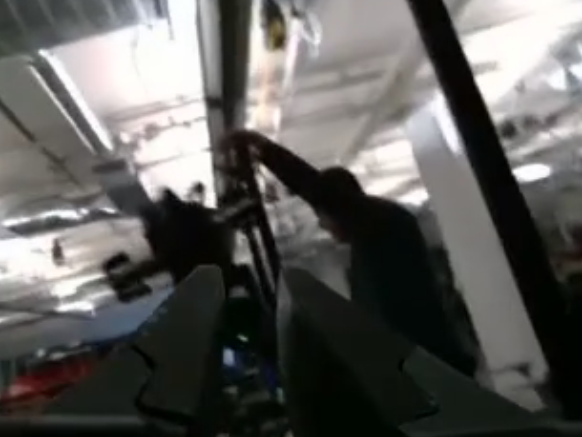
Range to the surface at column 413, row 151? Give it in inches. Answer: 218.7 in
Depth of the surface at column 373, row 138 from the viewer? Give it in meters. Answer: 5.795 m
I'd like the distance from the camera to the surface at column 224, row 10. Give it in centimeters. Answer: 221.6 cm
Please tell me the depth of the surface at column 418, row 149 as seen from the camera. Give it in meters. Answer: 5.357 m
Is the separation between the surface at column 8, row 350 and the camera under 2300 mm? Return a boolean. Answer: False
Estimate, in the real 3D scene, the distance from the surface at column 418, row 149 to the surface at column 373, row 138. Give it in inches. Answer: 22.2 in
